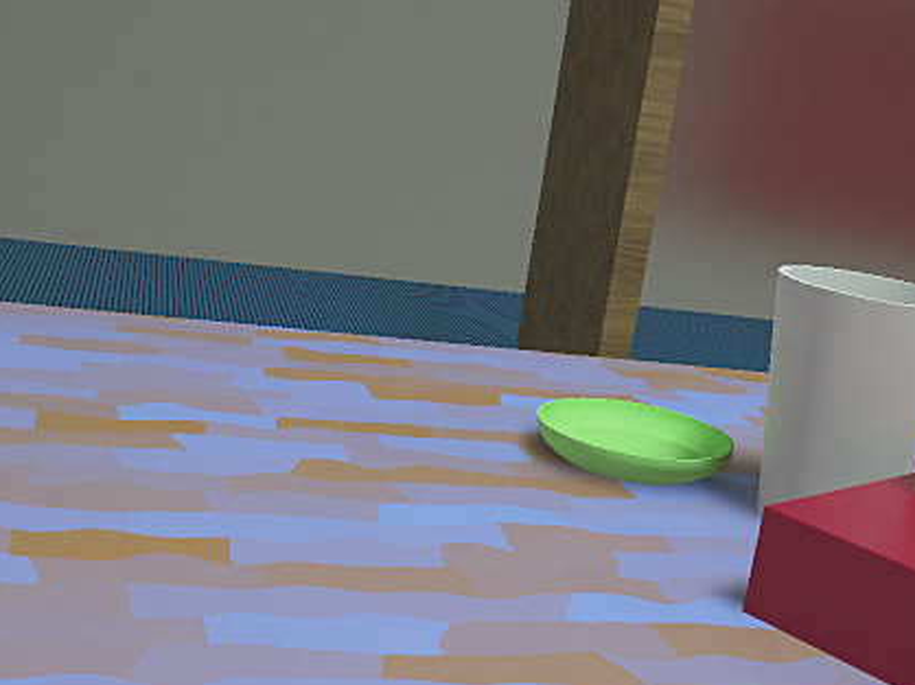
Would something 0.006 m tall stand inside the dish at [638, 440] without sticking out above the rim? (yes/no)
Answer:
yes
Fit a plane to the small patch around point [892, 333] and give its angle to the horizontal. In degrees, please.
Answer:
83
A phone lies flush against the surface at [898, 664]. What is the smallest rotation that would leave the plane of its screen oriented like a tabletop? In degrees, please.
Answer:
90
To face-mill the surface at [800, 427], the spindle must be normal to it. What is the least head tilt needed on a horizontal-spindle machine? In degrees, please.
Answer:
7
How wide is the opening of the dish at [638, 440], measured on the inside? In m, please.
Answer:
0.089
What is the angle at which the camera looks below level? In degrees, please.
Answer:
13
